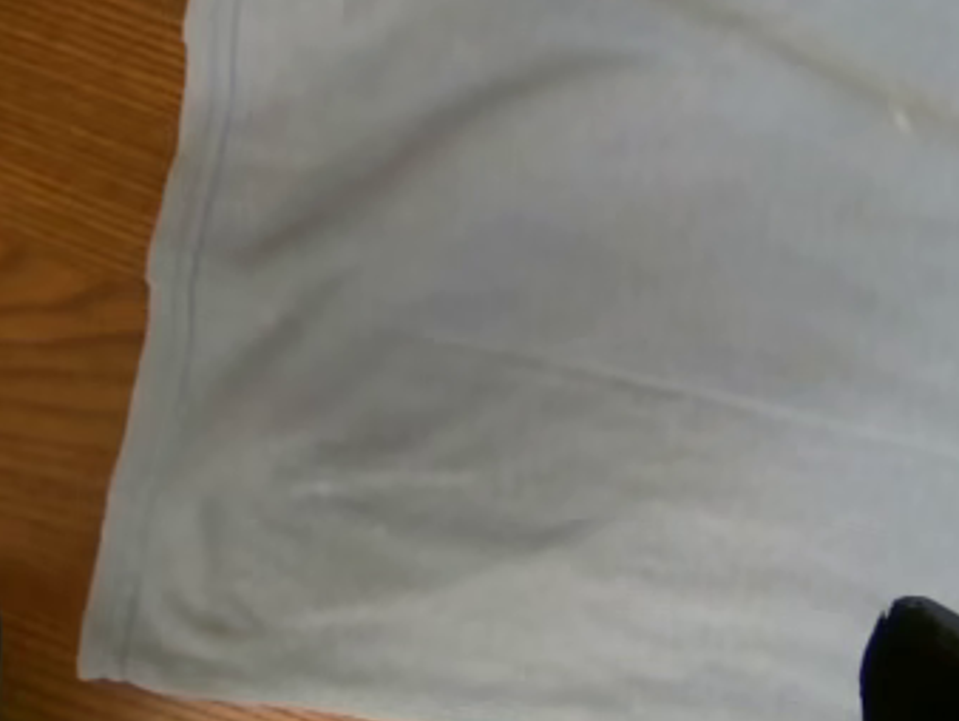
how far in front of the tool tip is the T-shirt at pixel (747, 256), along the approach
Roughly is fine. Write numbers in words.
one hundred seventy-seven millimetres
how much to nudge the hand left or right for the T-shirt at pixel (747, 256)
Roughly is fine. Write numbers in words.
ninety millimetres right
